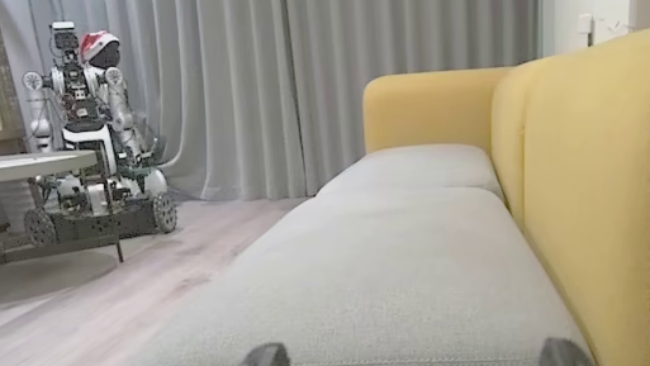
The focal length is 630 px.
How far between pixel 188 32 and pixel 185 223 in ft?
4.109

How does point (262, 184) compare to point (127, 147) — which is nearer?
point (127, 147)

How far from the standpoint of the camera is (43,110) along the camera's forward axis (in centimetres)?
309.0

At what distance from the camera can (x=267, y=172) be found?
161.38 inches

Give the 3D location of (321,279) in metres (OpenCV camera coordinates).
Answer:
(-0.006, 0.133, 0.869)

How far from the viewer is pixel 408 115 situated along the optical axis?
2957 mm

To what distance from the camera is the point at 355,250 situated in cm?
100.5

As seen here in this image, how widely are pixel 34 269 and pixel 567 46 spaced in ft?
7.932

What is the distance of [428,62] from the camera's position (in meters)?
3.814

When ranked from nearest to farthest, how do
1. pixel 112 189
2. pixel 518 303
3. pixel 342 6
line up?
pixel 518 303, pixel 112 189, pixel 342 6

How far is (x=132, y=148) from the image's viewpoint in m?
3.237

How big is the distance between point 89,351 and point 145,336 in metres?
0.150

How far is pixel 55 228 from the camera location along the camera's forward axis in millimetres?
3008

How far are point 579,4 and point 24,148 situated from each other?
8.837ft

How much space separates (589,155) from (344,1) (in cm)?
323.8

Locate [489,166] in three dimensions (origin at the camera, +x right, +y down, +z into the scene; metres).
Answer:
(0.579, -0.059, 2.203)

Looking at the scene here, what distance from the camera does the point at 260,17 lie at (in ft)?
13.041

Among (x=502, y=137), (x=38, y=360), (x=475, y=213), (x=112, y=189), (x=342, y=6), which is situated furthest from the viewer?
(x=342, y=6)

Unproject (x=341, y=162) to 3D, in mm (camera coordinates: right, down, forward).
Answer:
(108, -116, 3993)

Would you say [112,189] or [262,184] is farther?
[262,184]

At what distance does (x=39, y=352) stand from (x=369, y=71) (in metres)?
2.631

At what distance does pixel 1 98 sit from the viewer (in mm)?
3541

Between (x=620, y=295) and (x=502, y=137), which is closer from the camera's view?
(x=620, y=295)
